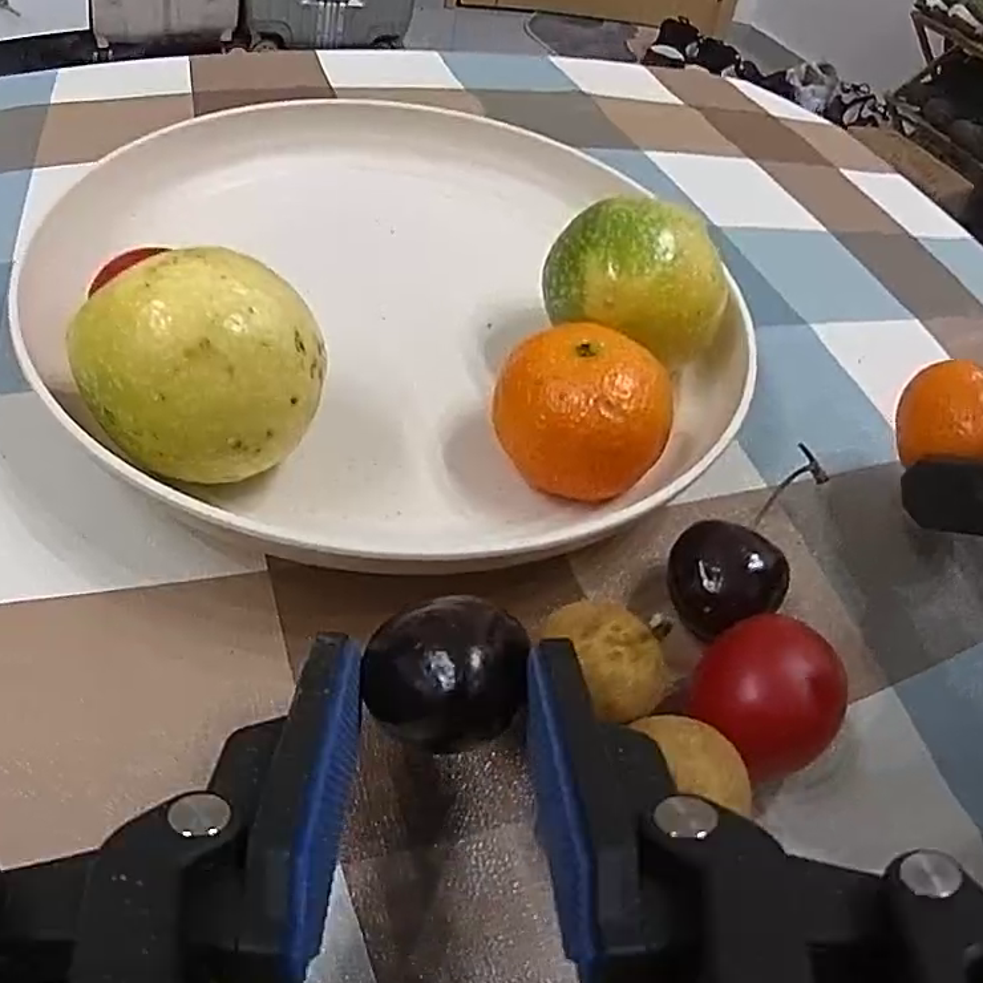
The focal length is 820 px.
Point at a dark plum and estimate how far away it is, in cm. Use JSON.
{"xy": [446, 688], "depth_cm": 12.0}
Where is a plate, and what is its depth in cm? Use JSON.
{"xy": [385, 174], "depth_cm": 31.9}
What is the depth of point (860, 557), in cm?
23.6
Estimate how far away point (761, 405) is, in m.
0.28
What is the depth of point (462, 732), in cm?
12.2
